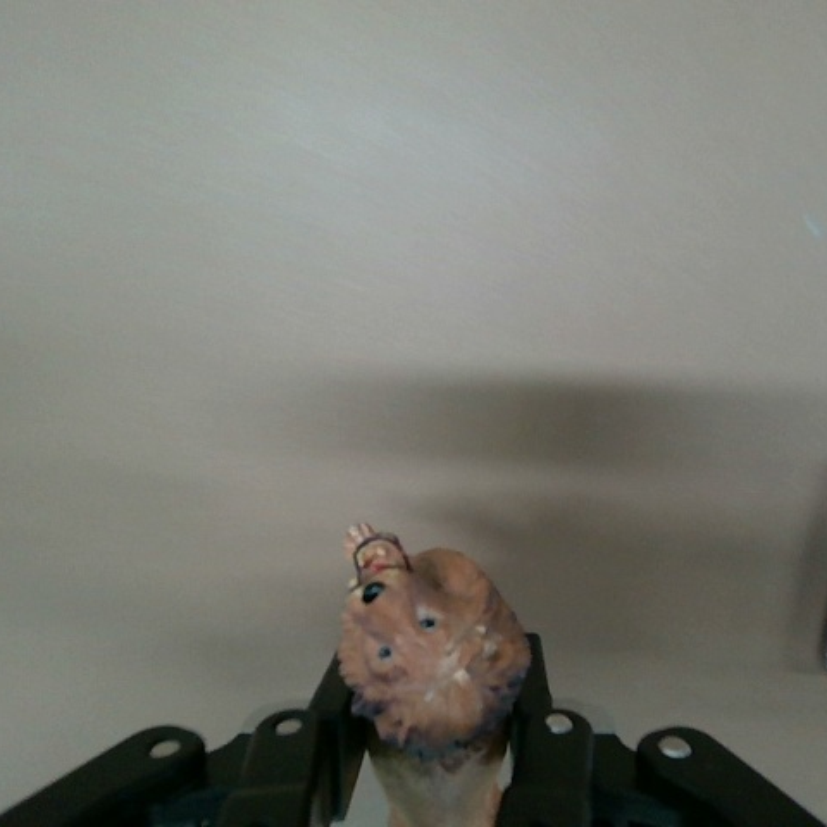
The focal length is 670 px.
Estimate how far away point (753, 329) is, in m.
0.241
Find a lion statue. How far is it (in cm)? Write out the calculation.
Pixel: (431, 652)
Edges: (340, 672), (520, 686)
Span in pixels = sqrt((520 - 340)^2 + (686 - 672)^2) = 181 px
True span ≈ 3.3 cm
Depth = focal length * true span / span in pixels = 670 * 3.3 / 181 = 12.2 cm
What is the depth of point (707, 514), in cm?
25.7
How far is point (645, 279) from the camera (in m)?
0.241
